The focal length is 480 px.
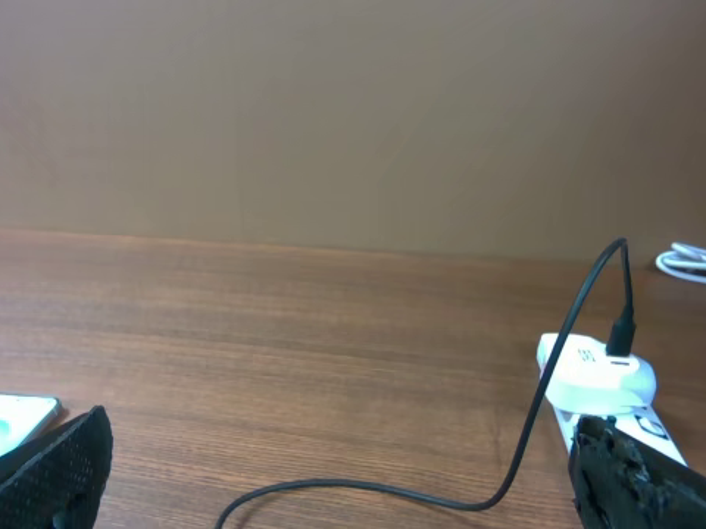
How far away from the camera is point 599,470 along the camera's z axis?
86 millimetres

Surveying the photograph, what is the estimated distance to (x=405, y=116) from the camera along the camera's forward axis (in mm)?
570

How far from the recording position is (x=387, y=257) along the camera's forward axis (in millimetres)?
628

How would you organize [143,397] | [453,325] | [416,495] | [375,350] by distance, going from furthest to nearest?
[453,325] > [375,350] > [143,397] > [416,495]

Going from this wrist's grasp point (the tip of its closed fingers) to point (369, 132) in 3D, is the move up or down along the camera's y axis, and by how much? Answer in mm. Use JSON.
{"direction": "up", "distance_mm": 195}

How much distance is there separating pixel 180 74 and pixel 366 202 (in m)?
0.278

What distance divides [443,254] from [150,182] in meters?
0.406

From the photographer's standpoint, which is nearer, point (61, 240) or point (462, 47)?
point (462, 47)

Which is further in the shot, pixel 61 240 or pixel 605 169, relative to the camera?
pixel 61 240

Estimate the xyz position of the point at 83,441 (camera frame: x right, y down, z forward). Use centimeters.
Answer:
(-4.8, 3.2, 8.3)

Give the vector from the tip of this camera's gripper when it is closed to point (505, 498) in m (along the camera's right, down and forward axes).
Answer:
(0.098, 0.113, 0.206)

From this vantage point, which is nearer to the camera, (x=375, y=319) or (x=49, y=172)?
(x=375, y=319)

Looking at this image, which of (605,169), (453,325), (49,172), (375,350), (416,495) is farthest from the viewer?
(49,172)

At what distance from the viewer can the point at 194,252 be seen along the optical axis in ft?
2.064

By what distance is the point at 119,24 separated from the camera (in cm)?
55.4

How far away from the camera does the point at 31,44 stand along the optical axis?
22.63 inches

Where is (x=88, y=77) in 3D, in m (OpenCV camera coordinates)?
(-0.330, -0.235, 0.585)

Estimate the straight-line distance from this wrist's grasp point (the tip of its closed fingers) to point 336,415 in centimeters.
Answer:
28.1

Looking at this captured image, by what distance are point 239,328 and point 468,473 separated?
0.253 m

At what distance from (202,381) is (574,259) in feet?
1.599

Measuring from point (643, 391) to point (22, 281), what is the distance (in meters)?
0.629

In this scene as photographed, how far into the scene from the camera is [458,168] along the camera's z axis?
0.591 metres

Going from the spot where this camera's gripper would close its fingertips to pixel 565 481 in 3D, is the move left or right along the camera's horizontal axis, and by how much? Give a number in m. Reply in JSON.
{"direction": "right", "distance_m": 0.142}

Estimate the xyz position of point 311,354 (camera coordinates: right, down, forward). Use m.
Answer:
(-0.038, 0.082, 0.433)

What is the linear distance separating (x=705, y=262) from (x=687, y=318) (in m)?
0.125

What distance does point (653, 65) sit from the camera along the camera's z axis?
52.0 cm

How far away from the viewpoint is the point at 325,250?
0.643 meters
